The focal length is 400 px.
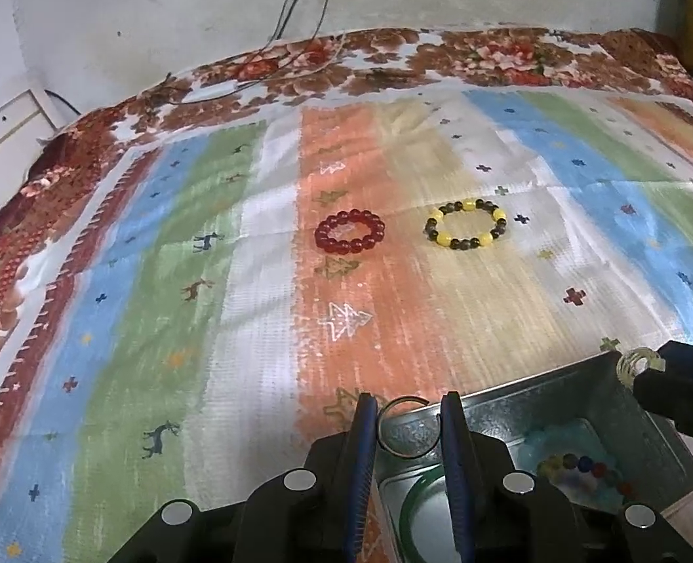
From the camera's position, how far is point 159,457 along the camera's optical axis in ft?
0.77

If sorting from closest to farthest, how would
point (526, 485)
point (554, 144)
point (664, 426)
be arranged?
point (526, 485), point (664, 426), point (554, 144)

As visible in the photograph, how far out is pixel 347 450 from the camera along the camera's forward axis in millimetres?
86

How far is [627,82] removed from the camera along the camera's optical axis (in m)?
0.77

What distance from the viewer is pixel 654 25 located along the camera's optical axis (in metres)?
0.87

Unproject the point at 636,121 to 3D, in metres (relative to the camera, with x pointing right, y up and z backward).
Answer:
(0.545, 0.328, -0.589)

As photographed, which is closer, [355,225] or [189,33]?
[355,225]

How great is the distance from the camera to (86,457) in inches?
9.47

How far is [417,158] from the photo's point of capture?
509mm

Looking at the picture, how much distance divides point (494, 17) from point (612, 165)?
0.78m

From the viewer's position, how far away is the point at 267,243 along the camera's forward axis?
0.41 meters

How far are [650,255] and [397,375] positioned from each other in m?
0.28

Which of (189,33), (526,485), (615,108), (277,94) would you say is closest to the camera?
(526,485)

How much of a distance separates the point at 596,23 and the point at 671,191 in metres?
0.94

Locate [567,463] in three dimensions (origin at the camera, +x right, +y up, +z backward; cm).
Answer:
(12.3, -10.3, -18.7)

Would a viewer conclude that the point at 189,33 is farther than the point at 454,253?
Yes

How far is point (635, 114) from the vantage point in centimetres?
61.9

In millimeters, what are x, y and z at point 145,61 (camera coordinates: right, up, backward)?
(-606, 637, -944)

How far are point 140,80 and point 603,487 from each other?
52.08 inches

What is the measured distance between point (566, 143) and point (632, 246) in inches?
9.92

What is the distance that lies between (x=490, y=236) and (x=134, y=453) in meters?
0.36

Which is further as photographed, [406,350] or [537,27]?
[537,27]

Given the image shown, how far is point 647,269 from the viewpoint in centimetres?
30.2
